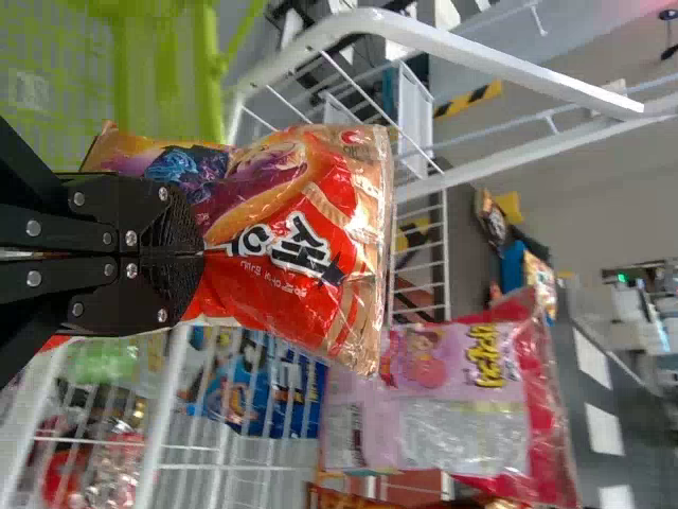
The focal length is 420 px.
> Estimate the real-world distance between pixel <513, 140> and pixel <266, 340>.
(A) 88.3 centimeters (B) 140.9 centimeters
B
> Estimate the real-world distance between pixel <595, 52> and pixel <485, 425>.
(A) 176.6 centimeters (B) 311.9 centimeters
A
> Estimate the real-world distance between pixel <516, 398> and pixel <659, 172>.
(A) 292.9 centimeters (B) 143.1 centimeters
B
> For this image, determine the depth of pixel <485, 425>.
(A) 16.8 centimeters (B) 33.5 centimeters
B
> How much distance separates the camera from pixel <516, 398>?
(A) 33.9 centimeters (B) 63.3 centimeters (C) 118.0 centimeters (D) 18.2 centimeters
A
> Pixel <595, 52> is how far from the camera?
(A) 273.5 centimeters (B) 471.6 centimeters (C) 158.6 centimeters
C
